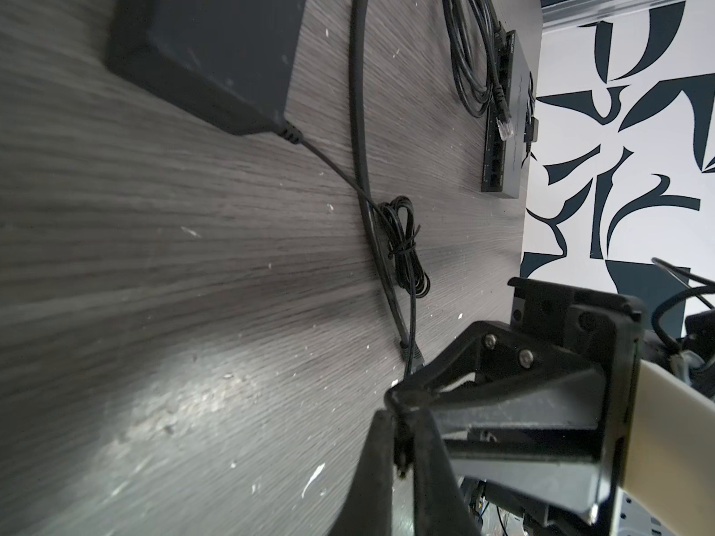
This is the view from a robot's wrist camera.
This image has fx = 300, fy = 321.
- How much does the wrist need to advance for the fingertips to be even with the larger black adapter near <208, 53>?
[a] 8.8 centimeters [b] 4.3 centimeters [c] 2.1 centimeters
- [c]
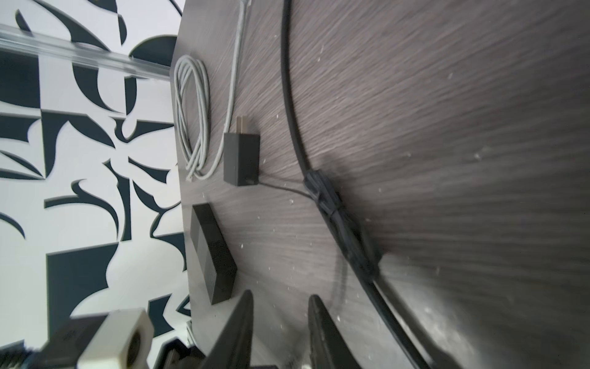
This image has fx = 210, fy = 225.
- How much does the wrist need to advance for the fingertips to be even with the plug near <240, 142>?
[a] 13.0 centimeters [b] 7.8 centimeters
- [a]
